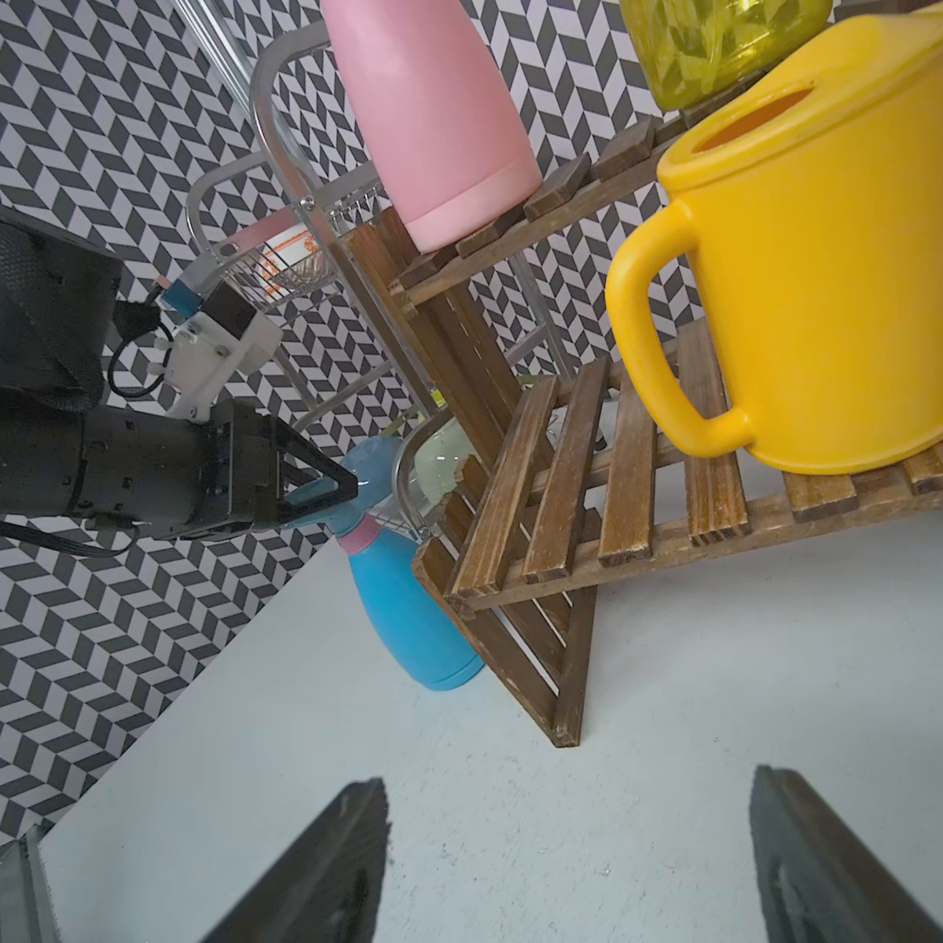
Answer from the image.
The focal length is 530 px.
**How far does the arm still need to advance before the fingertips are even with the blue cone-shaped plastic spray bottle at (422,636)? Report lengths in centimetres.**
25.2 cm along the approach axis.

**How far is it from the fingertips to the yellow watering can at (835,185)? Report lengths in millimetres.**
160 mm away.

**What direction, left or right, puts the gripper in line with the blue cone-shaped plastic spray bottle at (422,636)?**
Confirmed: left.

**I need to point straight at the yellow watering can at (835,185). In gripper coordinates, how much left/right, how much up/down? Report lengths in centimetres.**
The alignment correction needed for the yellow watering can at (835,185) in the gripper frame is 8.0 cm to the right and 9.3 cm up.

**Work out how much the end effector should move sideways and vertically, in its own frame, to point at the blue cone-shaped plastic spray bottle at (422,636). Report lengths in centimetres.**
The gripper should go 8.4 cm to the left and 18.8 cm down.

